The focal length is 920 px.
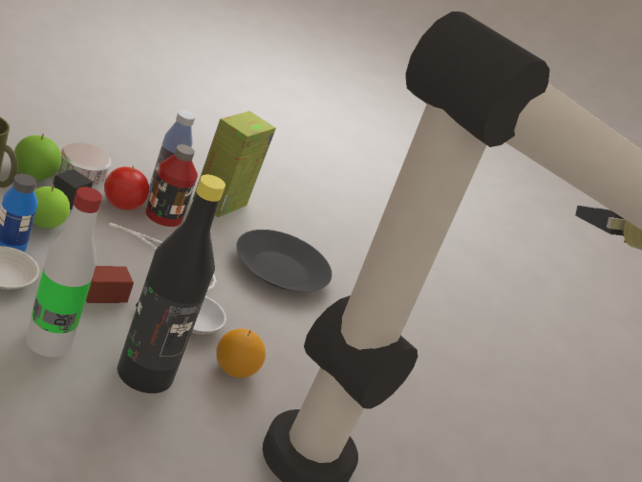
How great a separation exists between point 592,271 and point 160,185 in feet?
3.220

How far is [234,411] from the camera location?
1201mm

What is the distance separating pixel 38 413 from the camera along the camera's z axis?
1073mm

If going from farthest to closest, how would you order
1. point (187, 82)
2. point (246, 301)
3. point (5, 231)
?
point (187, 82) > point (246, 301) > point (5, 231)

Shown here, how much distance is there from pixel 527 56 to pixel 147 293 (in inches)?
21.00

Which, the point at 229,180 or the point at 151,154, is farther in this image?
the point at 151,154

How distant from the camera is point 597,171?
940mm

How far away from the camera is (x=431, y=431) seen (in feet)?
4.322

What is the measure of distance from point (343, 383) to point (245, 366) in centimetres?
21.4

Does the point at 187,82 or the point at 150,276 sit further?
the point at 187,82

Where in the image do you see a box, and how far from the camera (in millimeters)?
(238, 158), 1533 millimeters

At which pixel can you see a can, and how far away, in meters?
[86,161], 1.518 meters

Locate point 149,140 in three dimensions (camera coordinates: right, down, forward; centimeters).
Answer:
(-32.6, -19.2, 173.5)

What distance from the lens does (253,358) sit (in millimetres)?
1227

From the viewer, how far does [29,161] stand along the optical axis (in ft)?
4.709

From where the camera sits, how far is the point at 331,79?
2360mm

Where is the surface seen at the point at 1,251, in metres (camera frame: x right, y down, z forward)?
(-0.448, 0.015, 1.273)

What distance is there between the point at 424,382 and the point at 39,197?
0.643 m

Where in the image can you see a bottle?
[172, 296]

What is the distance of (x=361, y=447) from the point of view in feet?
4.053
